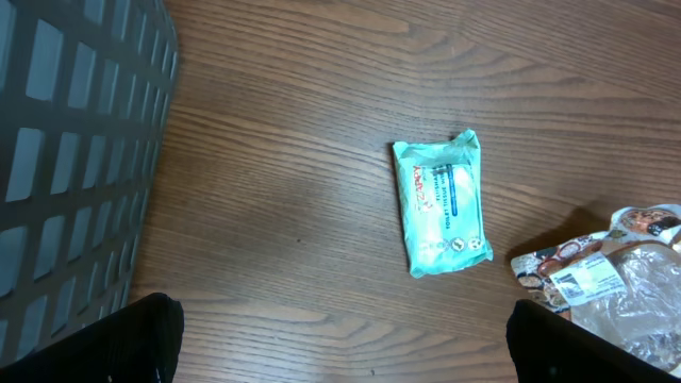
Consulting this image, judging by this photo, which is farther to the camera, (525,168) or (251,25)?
(525,168)

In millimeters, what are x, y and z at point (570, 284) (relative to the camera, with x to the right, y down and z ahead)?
(209, 84, 313)

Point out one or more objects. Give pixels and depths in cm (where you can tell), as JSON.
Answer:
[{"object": "white label", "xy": [585, 279], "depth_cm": 31.1}, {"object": "teal packet", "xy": [442, 202], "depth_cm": 30.8}, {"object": "clear bag", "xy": [647, 289]}]

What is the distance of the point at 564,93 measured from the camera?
0.341 m

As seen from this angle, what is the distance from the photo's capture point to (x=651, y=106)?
35.3cm

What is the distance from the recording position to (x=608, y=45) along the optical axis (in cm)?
34.1

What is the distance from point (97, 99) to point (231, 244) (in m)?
0.184

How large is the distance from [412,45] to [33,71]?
11.14 inches

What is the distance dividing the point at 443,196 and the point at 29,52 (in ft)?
0.913

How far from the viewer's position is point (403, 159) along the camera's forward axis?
12.34 inches

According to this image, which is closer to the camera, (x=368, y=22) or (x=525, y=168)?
(x=368, y=22)

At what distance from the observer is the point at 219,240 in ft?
1.039

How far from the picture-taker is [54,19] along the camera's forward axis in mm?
118

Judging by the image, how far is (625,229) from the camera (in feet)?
1.038

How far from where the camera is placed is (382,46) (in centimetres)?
31.7

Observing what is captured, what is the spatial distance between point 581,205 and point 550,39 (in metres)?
0.170

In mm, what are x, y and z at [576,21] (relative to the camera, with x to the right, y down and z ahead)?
(229, -168, 336)

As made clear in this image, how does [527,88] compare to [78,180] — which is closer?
[78,180]
